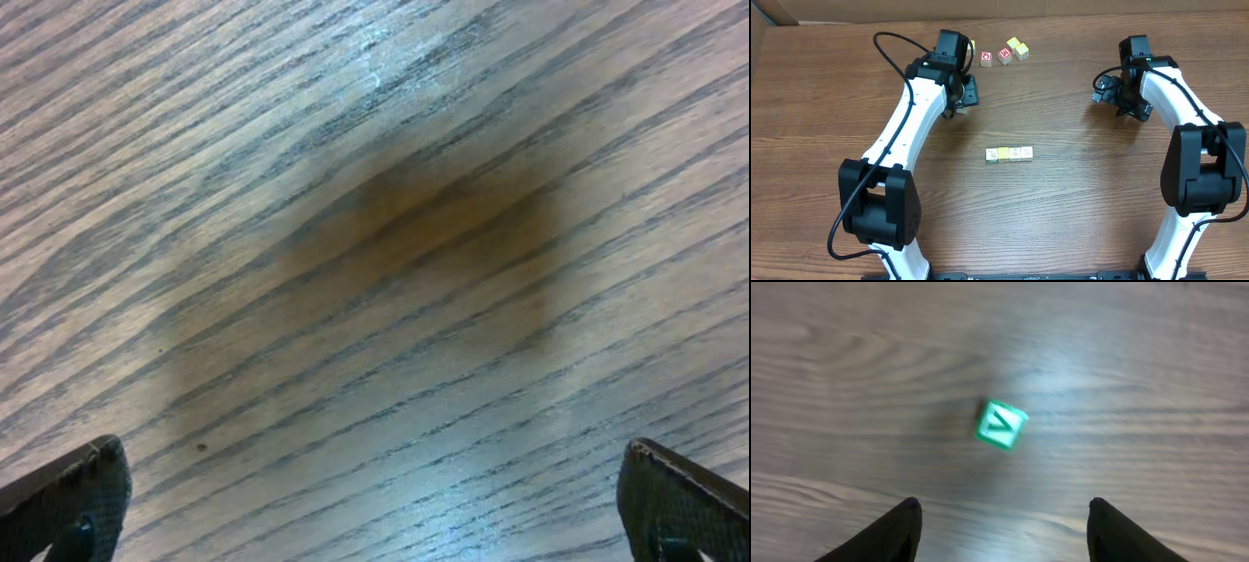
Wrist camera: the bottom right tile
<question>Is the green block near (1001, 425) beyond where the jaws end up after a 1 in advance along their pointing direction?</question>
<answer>yes</answer>
